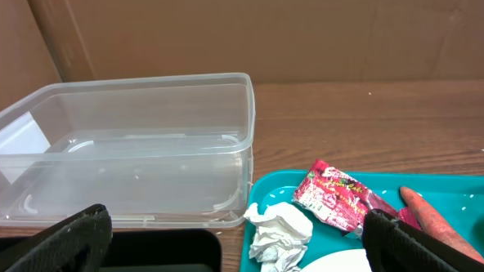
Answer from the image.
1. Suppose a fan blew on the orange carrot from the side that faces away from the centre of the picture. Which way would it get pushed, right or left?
Left.
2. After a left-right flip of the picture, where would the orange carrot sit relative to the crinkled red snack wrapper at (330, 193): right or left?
Left.
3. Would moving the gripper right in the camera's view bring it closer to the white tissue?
Yes.
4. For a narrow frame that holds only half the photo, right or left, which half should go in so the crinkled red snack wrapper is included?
Right.
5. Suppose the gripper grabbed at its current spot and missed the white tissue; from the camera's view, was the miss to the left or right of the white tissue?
Left.
